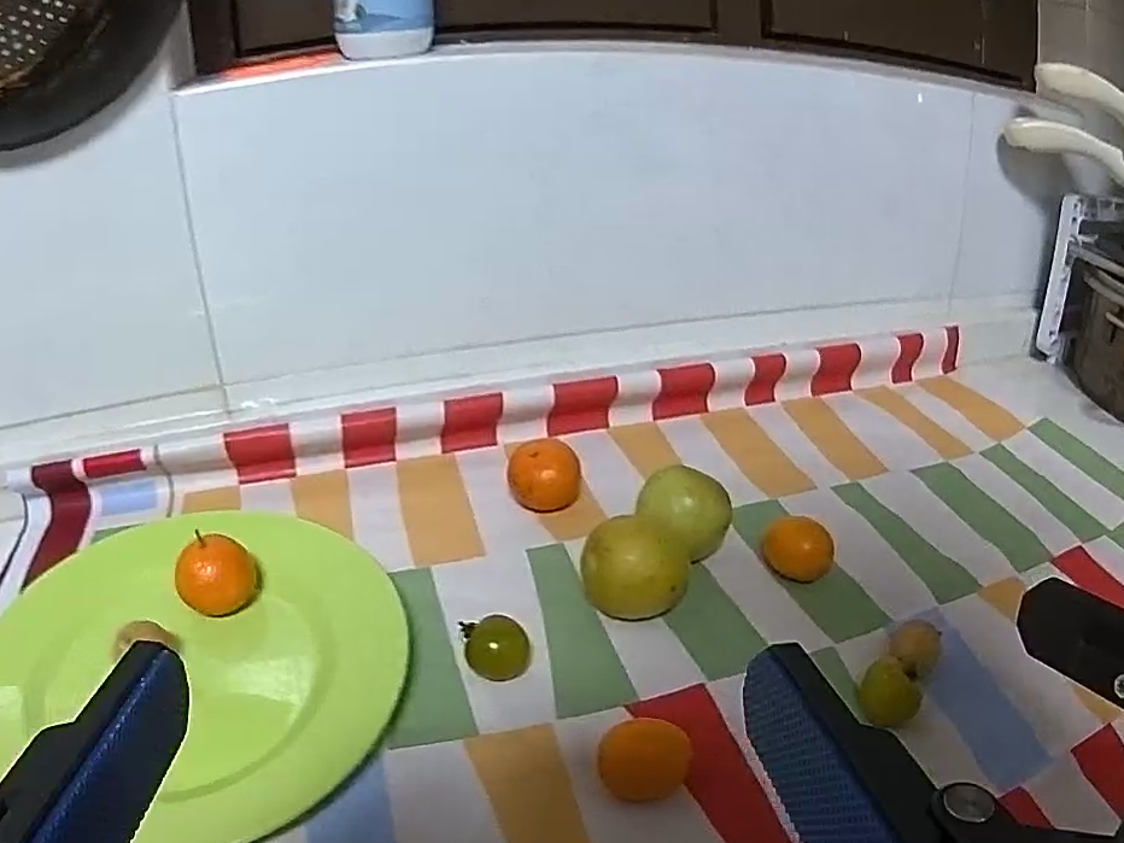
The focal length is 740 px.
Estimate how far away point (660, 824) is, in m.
0.242
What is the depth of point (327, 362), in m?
0.462
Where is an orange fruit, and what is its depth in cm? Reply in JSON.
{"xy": [544, 472], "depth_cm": 40.7}
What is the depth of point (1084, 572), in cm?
31.8
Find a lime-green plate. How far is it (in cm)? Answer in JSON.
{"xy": [296, 684], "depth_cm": 31.1}
